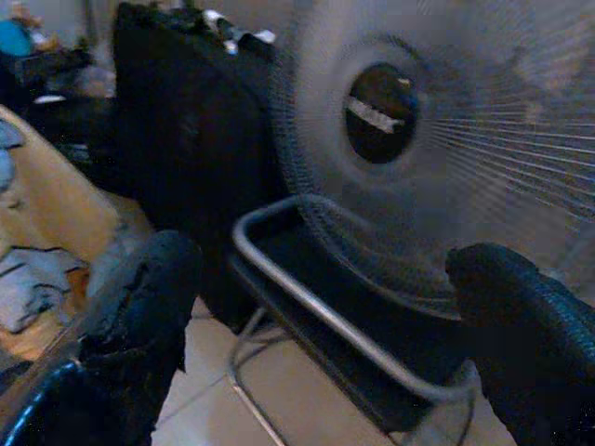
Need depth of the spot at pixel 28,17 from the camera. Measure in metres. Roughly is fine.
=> About 1.31 metres.
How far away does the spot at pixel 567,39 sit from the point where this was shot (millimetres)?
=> It's about 248 millimetres away.
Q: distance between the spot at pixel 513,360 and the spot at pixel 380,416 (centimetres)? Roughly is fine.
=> About 41 centimetres, straight-line.
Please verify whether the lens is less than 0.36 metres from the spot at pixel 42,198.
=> No.
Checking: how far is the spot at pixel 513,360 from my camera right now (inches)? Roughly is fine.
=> Roughly 3 inches from the viewpoint.
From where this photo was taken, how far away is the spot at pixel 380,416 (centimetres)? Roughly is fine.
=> Looks like 43 centimetres.
